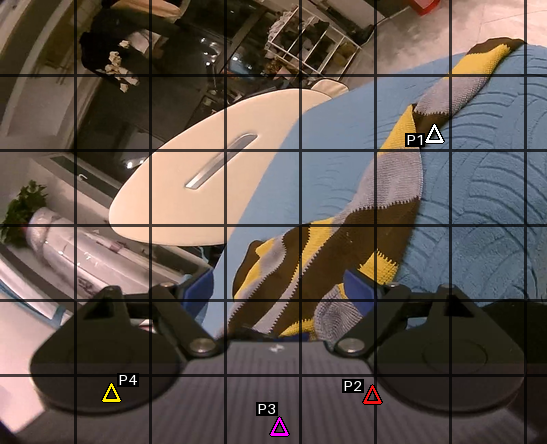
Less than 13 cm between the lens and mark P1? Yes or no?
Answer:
no
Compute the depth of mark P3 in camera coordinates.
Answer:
In camera coordinates, mark P3 has a depth of 3.5 cm.
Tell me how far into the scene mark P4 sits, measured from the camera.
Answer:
The distance from the camera to mark P4 comes out to 3.6 cm.
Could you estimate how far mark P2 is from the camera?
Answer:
The distance between the lens and mark P2 is 3.9 cm.
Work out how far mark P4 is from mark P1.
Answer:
Taking depth into account, mark P4 and mark P1 are 33.1 cm apart.
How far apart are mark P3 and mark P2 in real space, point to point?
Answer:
distance from mark P3 to mark P2 is roughly 1.9 cm
